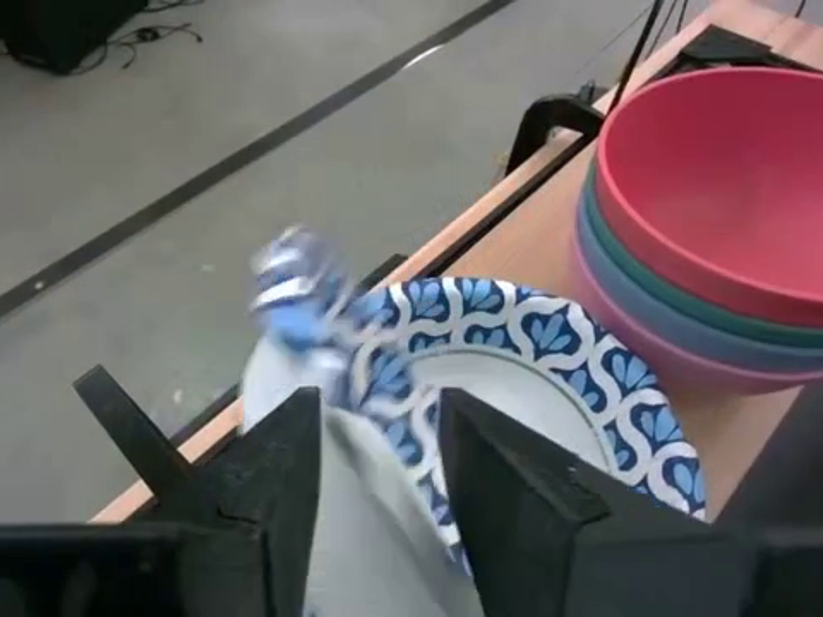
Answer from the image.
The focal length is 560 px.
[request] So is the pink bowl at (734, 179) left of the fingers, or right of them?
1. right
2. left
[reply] 1.
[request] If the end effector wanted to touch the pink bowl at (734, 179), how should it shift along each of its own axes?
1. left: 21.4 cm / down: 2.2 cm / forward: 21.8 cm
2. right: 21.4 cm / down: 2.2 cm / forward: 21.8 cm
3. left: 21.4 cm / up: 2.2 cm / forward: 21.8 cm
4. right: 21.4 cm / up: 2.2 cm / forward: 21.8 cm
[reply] 4.
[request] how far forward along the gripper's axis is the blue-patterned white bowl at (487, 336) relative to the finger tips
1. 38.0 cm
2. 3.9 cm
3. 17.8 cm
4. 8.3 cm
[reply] 3.
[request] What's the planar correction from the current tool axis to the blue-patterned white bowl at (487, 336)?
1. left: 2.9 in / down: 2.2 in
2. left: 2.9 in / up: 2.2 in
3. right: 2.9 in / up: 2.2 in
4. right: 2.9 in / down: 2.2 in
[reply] 4.
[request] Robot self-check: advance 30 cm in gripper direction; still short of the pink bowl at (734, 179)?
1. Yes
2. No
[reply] 2.
